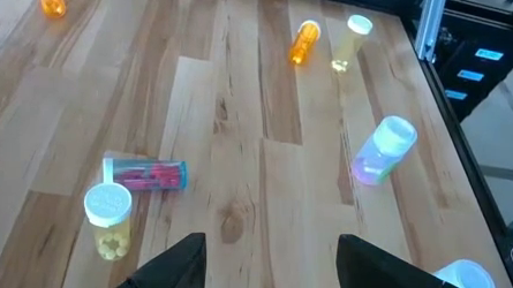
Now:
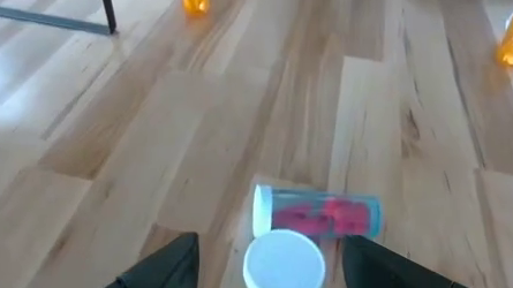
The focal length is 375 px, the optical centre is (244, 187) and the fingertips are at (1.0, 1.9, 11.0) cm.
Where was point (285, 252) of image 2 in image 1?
[110, 195]
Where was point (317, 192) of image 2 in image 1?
[150, 160]
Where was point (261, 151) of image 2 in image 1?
[111, 132]
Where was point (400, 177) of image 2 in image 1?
[210, 147]
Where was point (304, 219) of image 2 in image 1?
[139, 179]
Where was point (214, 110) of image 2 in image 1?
[74, 101]
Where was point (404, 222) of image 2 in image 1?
[209, 178]
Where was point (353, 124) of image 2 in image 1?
[181, 110]
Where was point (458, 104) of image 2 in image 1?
[257, 93]
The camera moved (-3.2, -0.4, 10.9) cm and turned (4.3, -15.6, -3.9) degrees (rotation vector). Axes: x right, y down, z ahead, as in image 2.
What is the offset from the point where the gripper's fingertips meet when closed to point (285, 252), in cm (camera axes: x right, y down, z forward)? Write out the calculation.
Same point in image 1: (110, 195)
Lens distortion: small
Without the rotation = (110, 195) rotated by (-4.3, 15.6, 3.9) degrees = (216, 217)
Shift in x = 216 - 285 = -69 px
Pixels from centre = 216 - 244 = -28 px
Depth = (focal length × move right - pixels from centre × move ahead) / shift = (375 × (-3.2) - (-28) × 10.9) / (-69) = (-1200 - (-305.2)) / (-69) = -894.8 / (-69) = 13.0 cm
Right of the camera = (x - centre x) × depth / focal length = (285 - 244) × 13.0 / 375 = 1.4 cm
Down from the camera = (y - centre y) × depth / focal length = (252 - 187) × 13.0 / 375 = 2.3 cm
From the fingertips = (right, down, depth) - fingertips = (1.4, 2.3, 13.0) - (1.0, 1.9, 11.0) = (0.4, 0.4, 2.0) cm
Would closing now pinch that exact spot? no
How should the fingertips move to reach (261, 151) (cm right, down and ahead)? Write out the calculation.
Same point in image 1: (111, 132)
Lens distortion: small
Without the rotation = (111, 132) rotated by (-4.3, 15.6, 3.9) degrees = (222, 158)
Shift in x = 222 - 261 = -39 px
Pixels from centre = 222 - 244 = -22 px
Depth = (focal length × move right - pixels from centre × move ahead) / shift = (375 × (-3.2) - (-22) × 10.9) / (-39) = (-1200 - (-239.8)) / (-39) = -960.2 / (-39) = 24.6 cm
Right of the camera = (x - centre x) × depth / focal length = (261 - 244) × 24.6 / 375 = 1.1 cm
Down from the camera = (y - centre y) × depth / focal length = (151 - 187) × 24.6 / 375 = -2.4 cm
From the fingertips = (right, down, depth) - fingertips = (1.1, -2.4, 24.6) - (1.0, 1.9, 11.0) = (0.1, -4.3, 13.6) cm
Would closing now pinch that exact spot? no
